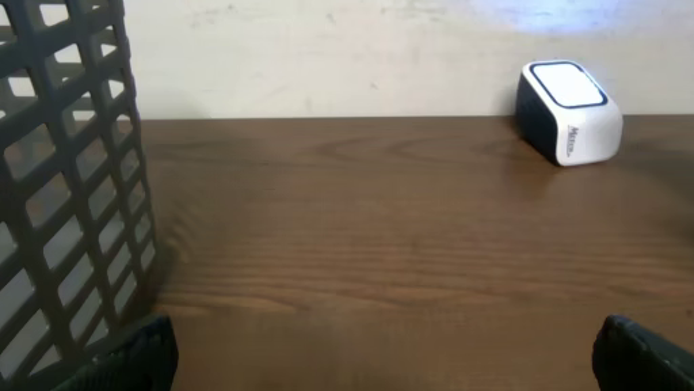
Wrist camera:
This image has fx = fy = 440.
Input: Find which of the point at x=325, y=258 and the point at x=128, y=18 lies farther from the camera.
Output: The point at x=128, y=18.
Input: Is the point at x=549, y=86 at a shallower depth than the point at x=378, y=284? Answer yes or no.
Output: No.
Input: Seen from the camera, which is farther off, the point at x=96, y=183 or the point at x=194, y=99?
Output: The point at x=194, y=99.
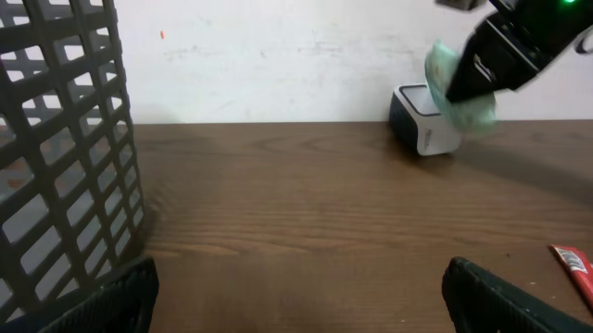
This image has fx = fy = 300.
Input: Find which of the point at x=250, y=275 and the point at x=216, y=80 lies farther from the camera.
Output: The point at x=216, y=80.
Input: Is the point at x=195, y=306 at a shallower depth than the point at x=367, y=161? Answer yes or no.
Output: Yes.
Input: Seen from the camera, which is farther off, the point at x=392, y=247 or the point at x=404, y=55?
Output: The point at x=404, y=55.
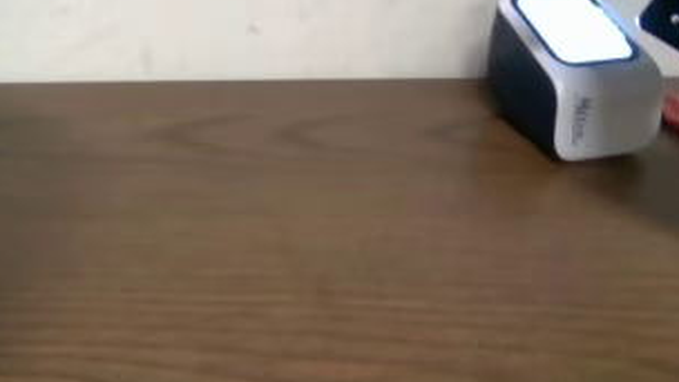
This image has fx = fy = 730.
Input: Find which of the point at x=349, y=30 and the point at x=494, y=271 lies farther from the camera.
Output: The point at x=349, y=30.
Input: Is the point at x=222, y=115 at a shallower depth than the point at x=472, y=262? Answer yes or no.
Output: No.
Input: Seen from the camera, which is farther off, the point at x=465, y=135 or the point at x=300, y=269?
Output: The point at x=465, y=135.
